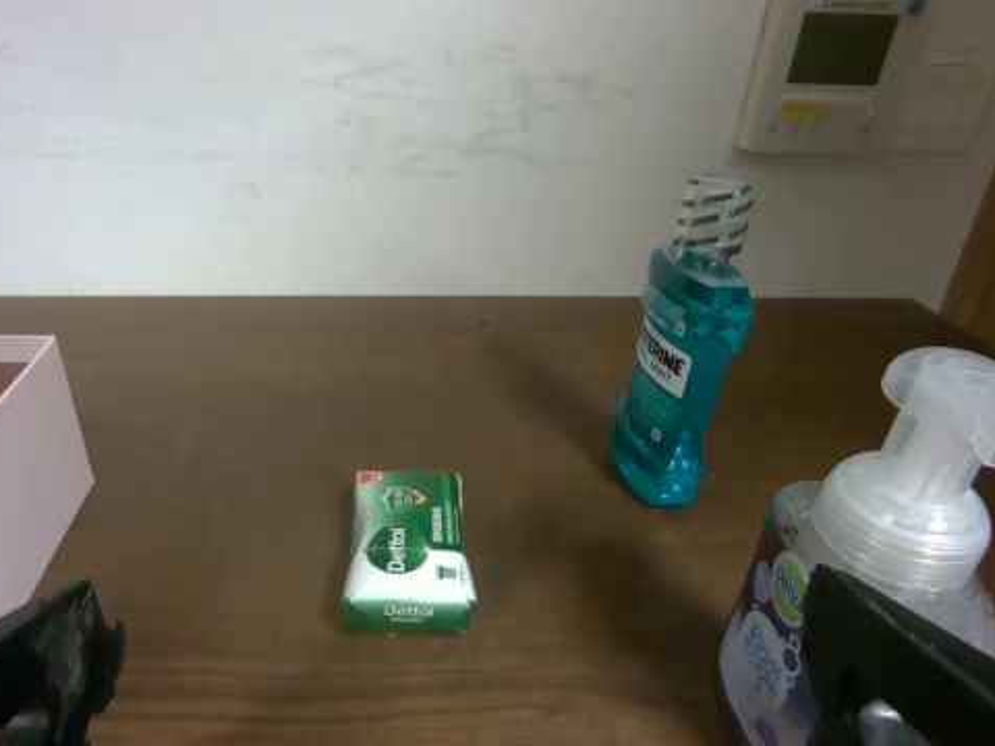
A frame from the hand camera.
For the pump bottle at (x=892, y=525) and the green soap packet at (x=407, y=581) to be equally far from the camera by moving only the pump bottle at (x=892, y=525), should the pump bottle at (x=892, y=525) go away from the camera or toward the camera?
Away from the camera.
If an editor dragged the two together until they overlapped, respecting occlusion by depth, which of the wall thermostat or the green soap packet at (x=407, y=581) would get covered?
The wall thermostat.
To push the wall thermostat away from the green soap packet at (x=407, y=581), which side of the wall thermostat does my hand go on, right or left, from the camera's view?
Left.
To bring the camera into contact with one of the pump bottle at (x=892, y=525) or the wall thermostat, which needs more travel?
The wall thermostat.
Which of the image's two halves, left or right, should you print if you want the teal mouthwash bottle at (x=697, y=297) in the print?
Right.
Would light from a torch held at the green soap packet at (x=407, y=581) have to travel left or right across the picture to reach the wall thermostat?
Right.
